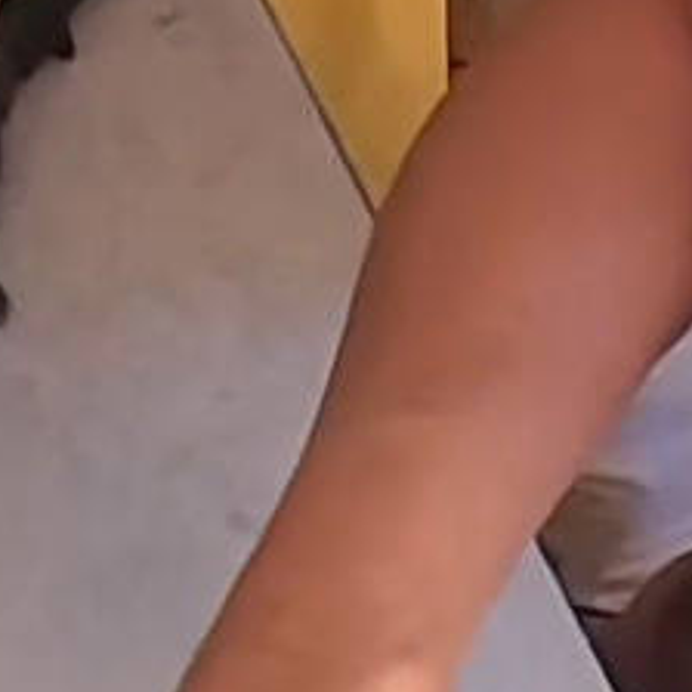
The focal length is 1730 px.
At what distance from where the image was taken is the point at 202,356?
1.284 ft

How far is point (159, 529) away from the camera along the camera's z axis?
14.56 inches

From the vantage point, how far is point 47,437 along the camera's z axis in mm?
380

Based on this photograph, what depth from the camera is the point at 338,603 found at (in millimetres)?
237

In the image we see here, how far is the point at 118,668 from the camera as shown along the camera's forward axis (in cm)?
35.4

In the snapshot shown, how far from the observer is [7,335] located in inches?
15.53

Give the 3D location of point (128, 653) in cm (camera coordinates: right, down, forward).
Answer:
(-4.4, 6.2, 35.6)

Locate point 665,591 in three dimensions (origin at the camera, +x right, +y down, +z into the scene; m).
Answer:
(0.101, 0.077, 0.551)

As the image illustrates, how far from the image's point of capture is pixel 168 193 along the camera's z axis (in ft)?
1.372

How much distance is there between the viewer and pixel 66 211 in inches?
16.26

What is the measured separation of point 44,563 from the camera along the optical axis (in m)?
0.365

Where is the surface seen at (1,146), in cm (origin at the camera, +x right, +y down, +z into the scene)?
(-8.4, -4.9, 42.2)
